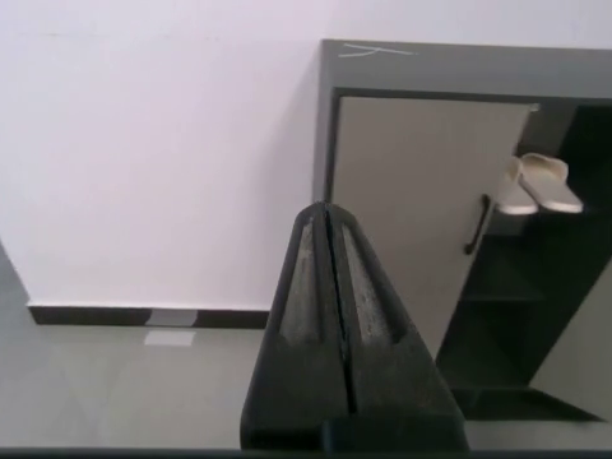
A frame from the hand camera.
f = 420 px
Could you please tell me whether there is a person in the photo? No, there isn't.
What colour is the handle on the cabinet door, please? The handle is black.
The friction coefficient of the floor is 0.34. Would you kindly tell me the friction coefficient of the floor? It is 0.34.
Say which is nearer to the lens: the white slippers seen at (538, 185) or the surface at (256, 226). The white slippers seen at (538, 185), I think.
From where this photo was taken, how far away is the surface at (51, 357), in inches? 26.4 inches, roughly.
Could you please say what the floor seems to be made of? It seems to be made of smooth, glossy tile.
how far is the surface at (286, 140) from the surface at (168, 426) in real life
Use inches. Roughly 17.6 inches.
